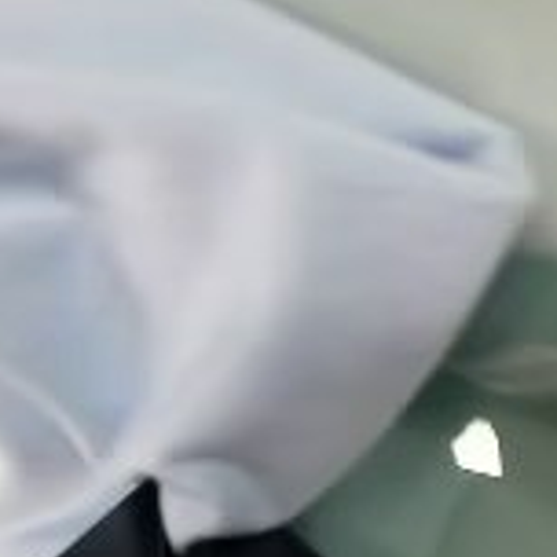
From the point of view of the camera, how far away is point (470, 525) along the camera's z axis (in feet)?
0.52

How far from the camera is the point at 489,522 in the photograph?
155 mm

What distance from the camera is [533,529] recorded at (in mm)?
149

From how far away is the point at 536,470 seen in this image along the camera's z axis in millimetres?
143

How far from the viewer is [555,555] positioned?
14.8cm

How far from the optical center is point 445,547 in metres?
0.17

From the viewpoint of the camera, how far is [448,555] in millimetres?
165

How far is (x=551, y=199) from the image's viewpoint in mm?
120
